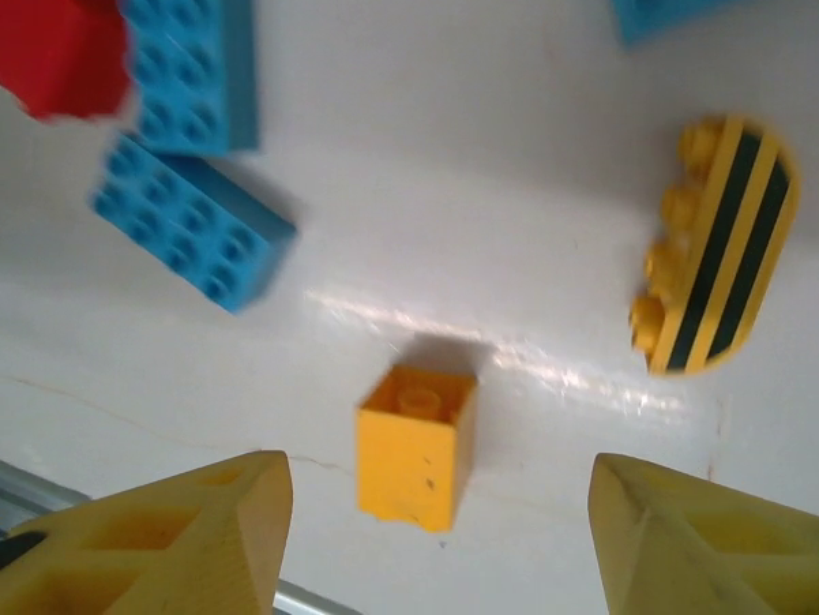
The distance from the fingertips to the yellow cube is 7 cm.
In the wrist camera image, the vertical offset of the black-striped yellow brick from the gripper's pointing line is 2 cm up.
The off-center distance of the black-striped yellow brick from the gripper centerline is 6 cm right.
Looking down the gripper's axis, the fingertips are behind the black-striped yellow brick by 4 cm.
